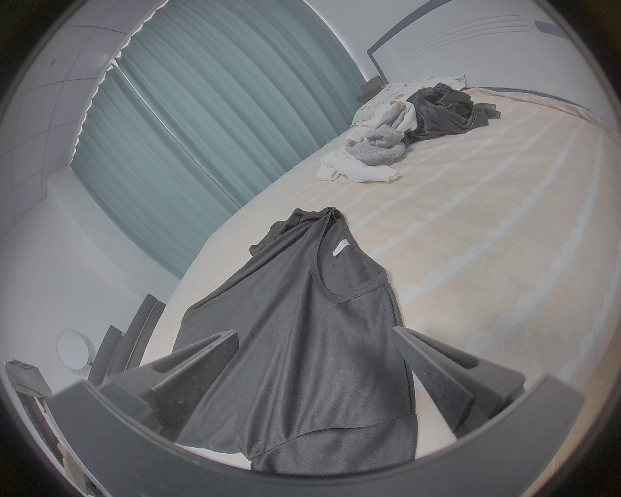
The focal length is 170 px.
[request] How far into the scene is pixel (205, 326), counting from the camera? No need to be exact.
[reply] Pixel (205, 326) sits about 355 millimetres away.
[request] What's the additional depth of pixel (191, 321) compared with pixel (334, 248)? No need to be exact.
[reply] Around 157 millimetres, I think.
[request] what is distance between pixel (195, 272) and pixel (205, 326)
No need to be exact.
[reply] roughly 623 millimetres
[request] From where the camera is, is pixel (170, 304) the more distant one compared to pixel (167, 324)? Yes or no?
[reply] yes
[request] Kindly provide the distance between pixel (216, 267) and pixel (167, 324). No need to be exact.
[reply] 397 millimetres
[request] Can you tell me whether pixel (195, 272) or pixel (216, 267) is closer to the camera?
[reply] Pixel (216, 267), I think.
